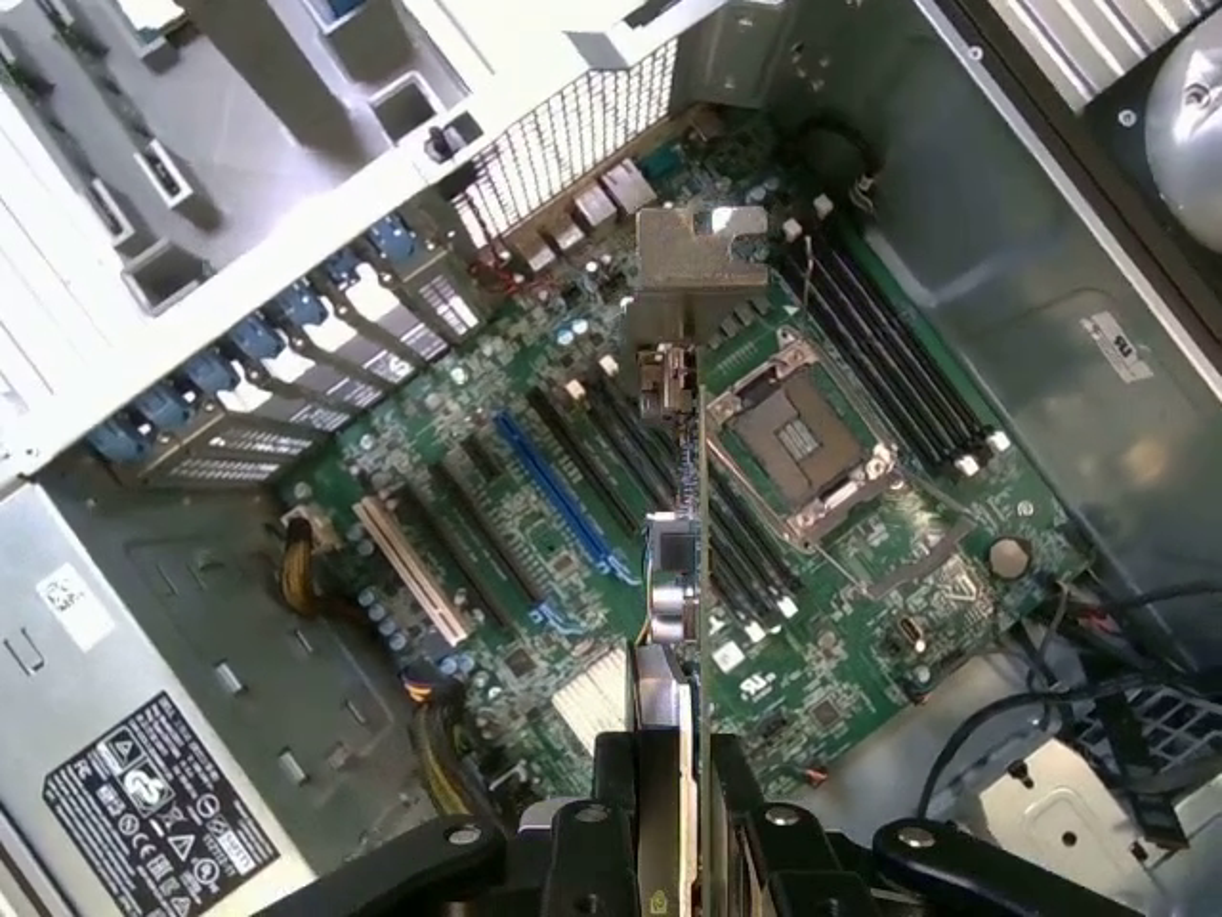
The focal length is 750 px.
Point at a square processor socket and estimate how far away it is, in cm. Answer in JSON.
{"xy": [795, 434], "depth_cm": 38.6}
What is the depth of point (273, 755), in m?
0.257
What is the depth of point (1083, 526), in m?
0.377
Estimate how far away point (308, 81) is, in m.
0.375
